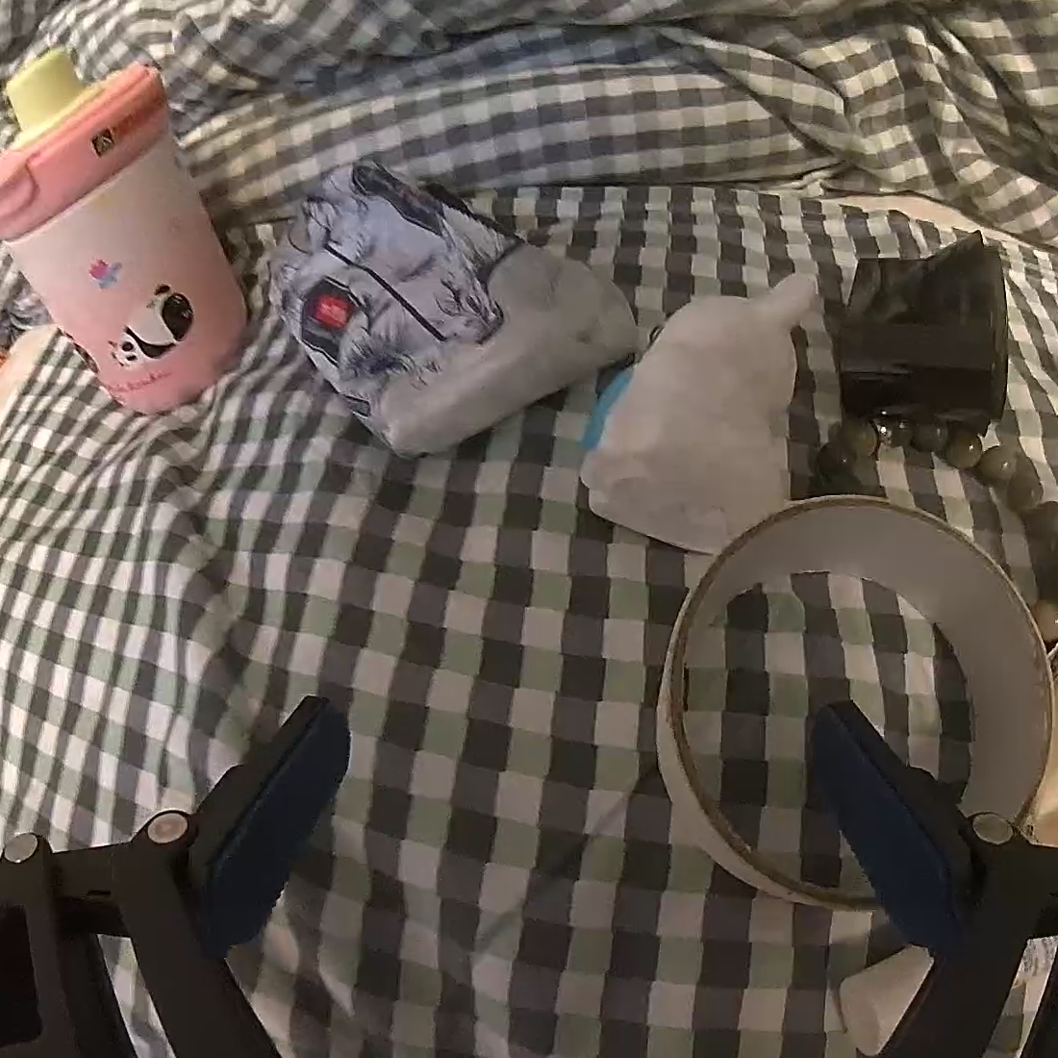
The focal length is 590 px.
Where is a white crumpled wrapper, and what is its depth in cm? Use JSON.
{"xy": [704, 430], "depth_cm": 11.7}
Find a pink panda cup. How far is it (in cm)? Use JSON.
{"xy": [118, 238], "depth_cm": 13.9}
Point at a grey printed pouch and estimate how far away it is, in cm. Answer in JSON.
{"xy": [444, 304], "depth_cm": 14.7}
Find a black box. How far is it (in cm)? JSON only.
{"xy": [925, 333], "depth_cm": 13.0}
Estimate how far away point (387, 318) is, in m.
0.15
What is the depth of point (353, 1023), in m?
0.09
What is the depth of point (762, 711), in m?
0.12
